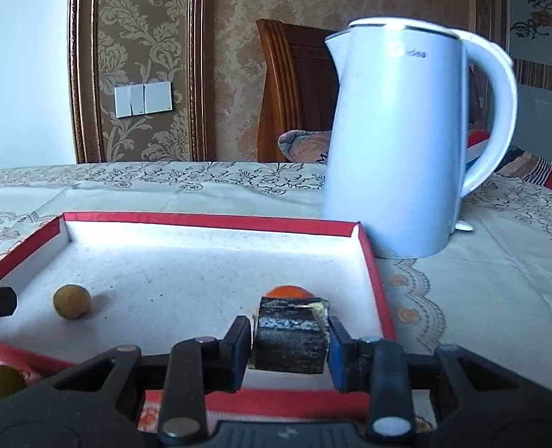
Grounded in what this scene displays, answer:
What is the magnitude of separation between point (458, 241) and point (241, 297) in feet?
0.839

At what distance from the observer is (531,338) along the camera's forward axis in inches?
8.66

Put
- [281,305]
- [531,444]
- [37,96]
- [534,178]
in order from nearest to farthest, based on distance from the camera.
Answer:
[531,444]
[281,305]
[37,96]
[534,178]

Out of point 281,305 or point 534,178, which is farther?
point 534,178

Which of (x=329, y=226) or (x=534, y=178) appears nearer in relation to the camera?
(x=329, y=226)

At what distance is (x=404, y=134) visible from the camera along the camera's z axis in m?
0.308

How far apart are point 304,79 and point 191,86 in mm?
407

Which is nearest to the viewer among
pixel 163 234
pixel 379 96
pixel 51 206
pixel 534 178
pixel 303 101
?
pixel 379 96

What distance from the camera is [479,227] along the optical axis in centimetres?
40.2

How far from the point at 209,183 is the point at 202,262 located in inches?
8.97

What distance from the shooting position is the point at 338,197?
0.365 meters

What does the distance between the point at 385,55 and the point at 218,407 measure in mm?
306

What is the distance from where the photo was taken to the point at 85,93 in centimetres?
82.6

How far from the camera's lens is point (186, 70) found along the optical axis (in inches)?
39.11

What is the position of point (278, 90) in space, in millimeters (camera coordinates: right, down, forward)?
(6, -439, 1129)

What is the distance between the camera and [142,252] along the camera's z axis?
0.332 m

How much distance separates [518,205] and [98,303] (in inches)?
22.65

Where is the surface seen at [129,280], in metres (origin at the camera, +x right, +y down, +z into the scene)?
(-0.127, 0.048, 0.292)

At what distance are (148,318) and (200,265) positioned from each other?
0.253 ft

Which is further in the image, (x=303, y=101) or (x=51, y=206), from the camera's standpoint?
(x=303, y=101)

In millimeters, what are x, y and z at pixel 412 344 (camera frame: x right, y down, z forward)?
(95, 84, 228)

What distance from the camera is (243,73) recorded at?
116.9cm

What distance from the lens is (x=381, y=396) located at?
0.065m
